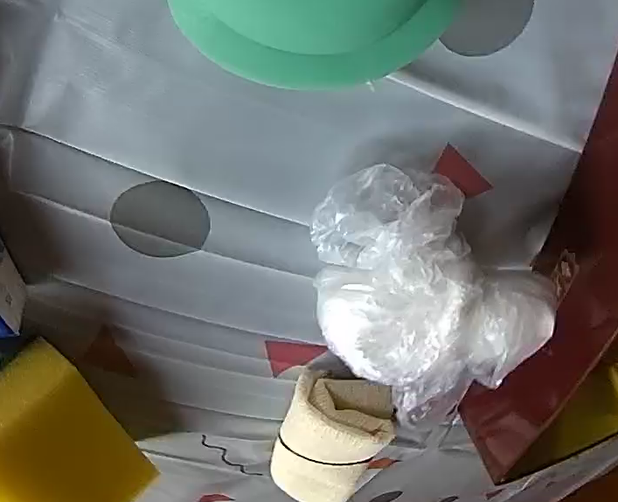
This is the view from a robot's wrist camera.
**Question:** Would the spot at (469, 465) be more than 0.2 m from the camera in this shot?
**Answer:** Yes

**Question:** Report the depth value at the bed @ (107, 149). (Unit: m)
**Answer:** 0.140

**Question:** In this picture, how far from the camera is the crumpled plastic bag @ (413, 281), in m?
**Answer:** 0.157

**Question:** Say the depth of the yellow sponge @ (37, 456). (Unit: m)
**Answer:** 0.173

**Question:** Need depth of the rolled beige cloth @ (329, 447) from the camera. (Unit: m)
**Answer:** 0.222

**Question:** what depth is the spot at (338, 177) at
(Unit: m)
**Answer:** 0.159

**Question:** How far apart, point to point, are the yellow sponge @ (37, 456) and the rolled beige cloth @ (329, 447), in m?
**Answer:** 0.117

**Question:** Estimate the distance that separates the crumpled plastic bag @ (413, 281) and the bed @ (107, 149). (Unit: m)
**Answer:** 0.094

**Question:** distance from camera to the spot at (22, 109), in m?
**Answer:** 0.127

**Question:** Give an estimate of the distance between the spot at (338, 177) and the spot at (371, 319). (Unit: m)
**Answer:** 0.044

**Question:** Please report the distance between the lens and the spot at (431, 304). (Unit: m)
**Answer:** 0.158

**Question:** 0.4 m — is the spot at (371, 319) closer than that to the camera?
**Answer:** Yes

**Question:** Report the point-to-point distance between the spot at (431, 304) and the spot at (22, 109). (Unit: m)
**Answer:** 0.128

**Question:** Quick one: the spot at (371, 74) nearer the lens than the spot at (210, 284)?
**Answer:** Yes

